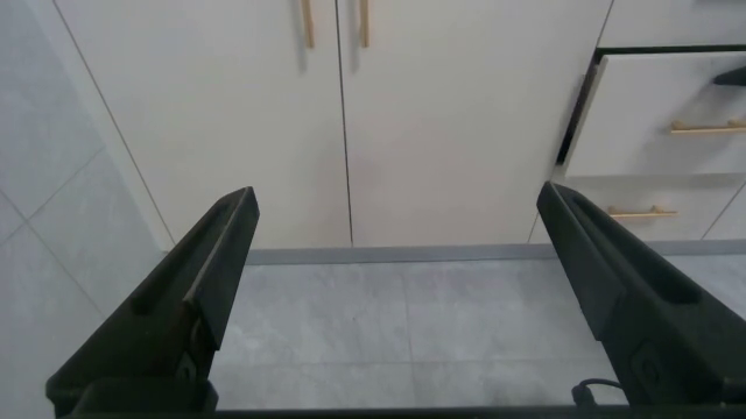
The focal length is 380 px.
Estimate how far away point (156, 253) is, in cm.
82.1
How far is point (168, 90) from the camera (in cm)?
60.1
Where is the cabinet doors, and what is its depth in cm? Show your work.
Pixel: (349, 116)
Edges: (345, 123), (567, 123)
Apparent size = 567 − 345 = 222 px
True size ≈ 39.5 cm
Distance from the camera = focal length × true size ÷ apparent size = 380 × 39.5 ÷ 222 = 67.6 cm
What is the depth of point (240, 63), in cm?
57.9
